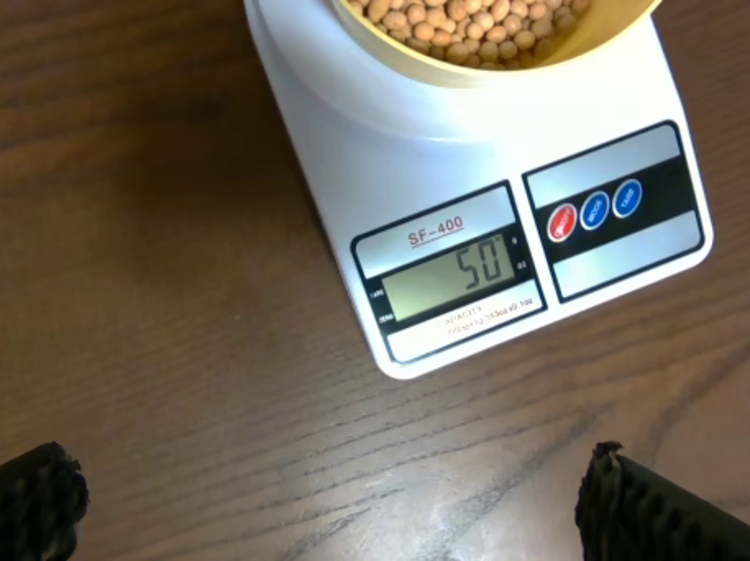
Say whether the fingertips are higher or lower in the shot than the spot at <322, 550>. Higher
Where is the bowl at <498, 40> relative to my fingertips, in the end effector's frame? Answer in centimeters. Right by 5.5 cm, then up by 7.1 cm, then forward by 12.8 cm
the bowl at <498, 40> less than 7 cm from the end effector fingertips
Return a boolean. False
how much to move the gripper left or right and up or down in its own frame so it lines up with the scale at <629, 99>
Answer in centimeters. Right by 11.6 cm, then up by 5.0 cm
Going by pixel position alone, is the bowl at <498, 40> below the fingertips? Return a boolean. False
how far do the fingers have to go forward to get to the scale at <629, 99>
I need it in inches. ~6.0 in
